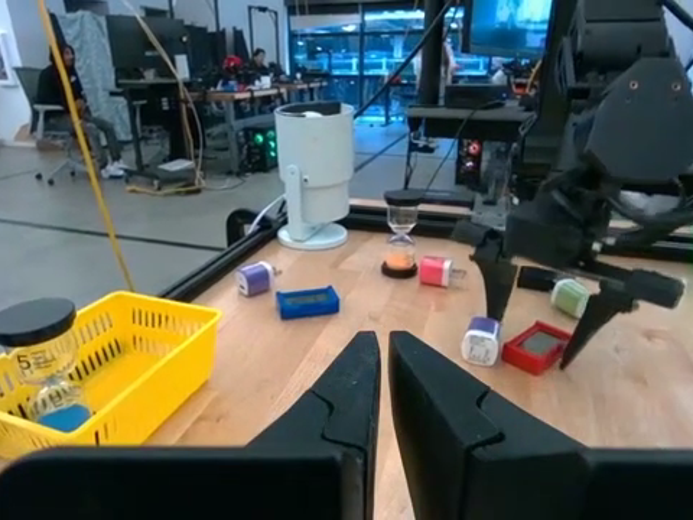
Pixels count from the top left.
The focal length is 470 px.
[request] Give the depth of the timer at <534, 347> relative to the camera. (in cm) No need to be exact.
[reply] 41 centimeters
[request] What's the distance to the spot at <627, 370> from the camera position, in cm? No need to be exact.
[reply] 40 centimeters
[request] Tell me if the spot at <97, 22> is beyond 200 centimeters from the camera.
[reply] yes
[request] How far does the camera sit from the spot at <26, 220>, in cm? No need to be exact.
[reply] 330 centimeters
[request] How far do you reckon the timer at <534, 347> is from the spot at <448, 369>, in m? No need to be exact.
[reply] 0.36 meters
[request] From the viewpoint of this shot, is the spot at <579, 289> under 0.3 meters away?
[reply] no
